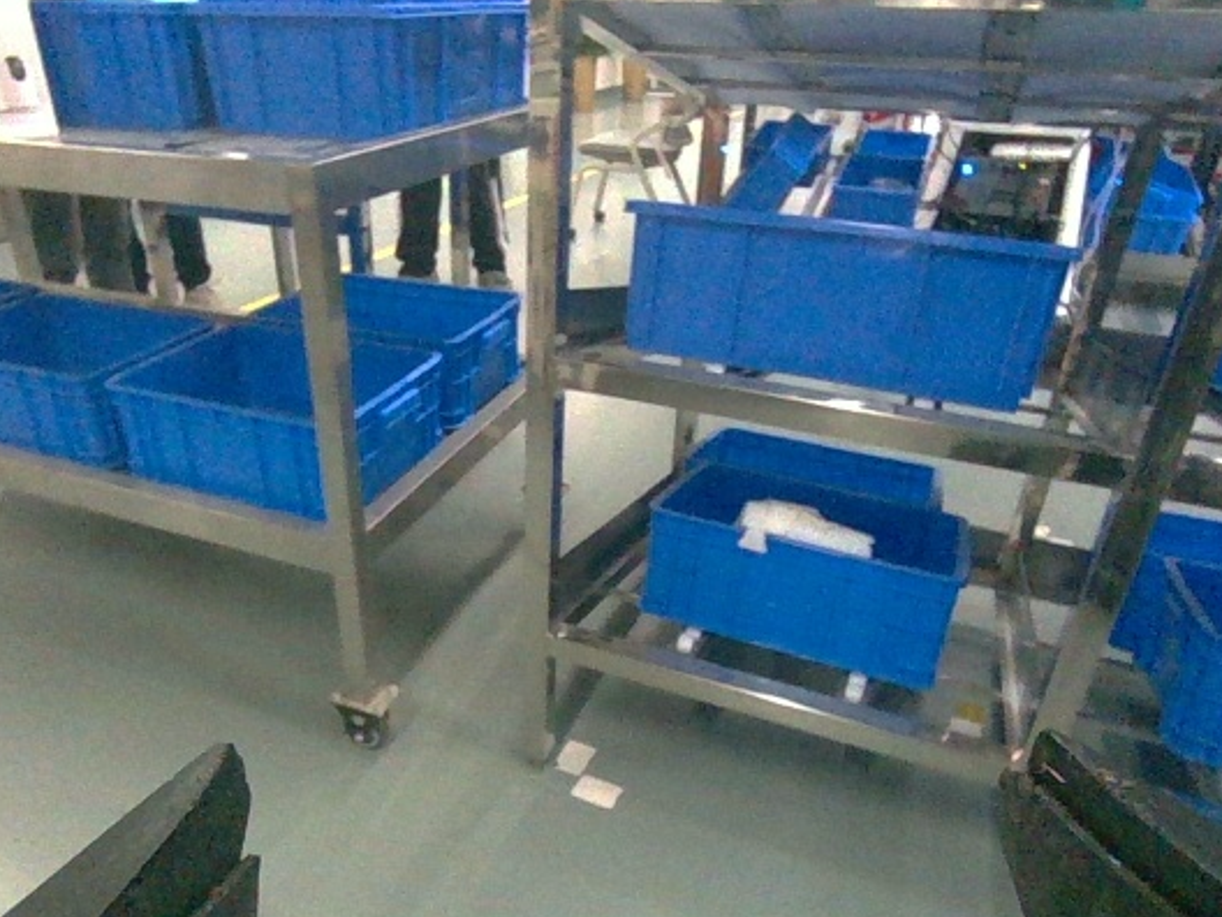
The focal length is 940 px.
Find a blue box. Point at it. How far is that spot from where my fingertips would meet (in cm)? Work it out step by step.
Where the fingertips would meet: at (637, 756), depth ~ 10.0 cm
Blue box: at (929, 313), depth ~ 99.8 cm
Forward = object depth - fingertip depth = 99.8 - 10.0 = 89.8 cm
Right of the fingertips ~ 39.0 cm
Down from the fingertips ~ -27.0 cm
Distance = sqrt(forward**2 + right**2 + down**2) = sqrt(89.8**2 + 39.0**2 + (-27.0)**2) = 101.6 cm
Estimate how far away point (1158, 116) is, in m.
1.244
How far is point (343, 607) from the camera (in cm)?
137.9
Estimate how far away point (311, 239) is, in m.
1.093
